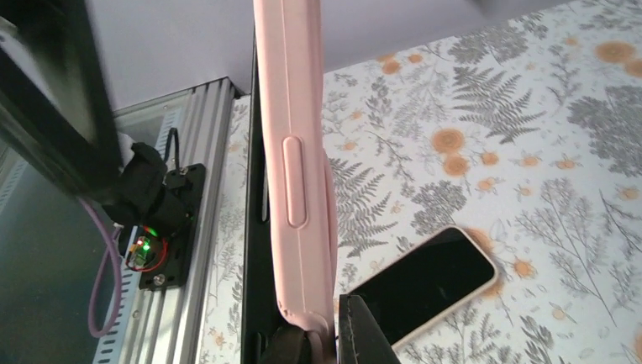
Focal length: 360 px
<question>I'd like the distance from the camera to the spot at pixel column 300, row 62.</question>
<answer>7.0 cm.</answer>
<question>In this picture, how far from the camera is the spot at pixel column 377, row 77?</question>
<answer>57.0 cm.</answer>
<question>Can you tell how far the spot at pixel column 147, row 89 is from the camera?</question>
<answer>72.2 cm.</answer>
